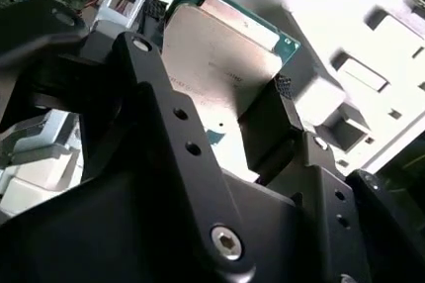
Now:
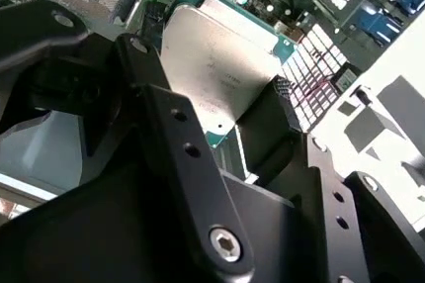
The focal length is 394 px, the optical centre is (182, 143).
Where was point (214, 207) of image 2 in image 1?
on the gripper
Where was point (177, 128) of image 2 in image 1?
on the gripper
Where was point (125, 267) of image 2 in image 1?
on the gripper
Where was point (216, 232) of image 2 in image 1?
on the gripper
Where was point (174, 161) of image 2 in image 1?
on the gripper
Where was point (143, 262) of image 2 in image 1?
on the gripper
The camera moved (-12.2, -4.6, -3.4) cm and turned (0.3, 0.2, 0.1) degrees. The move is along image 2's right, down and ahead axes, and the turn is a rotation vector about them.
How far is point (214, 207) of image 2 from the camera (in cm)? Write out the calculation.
In image 1: it moves with the camera, so can't triangulate
Depth: about 7.4 cm
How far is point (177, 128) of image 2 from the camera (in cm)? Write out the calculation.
In image 1: it moves with the camera, so can't triangulate
Depth: about 8.7 cm
